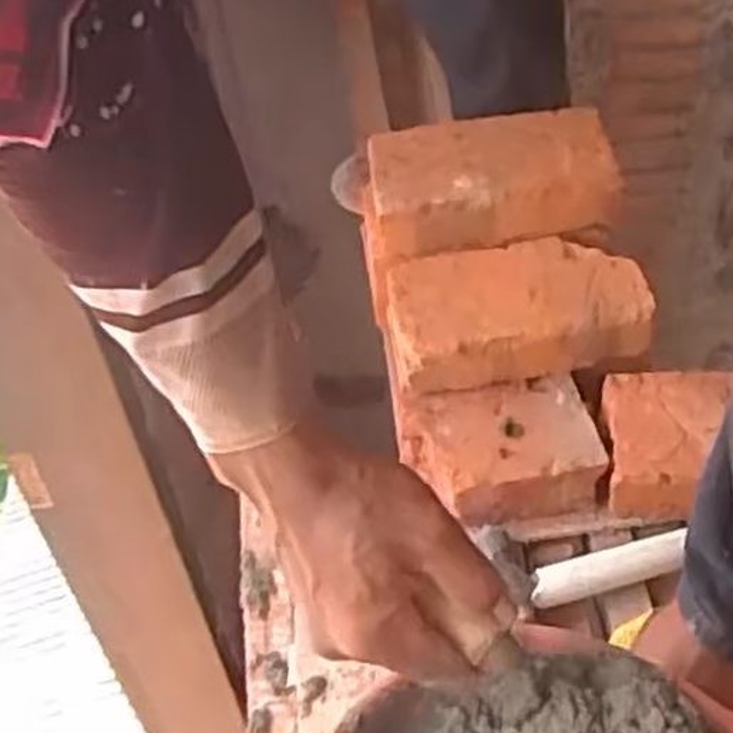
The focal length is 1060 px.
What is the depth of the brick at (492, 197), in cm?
87.6
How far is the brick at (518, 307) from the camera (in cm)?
83.5
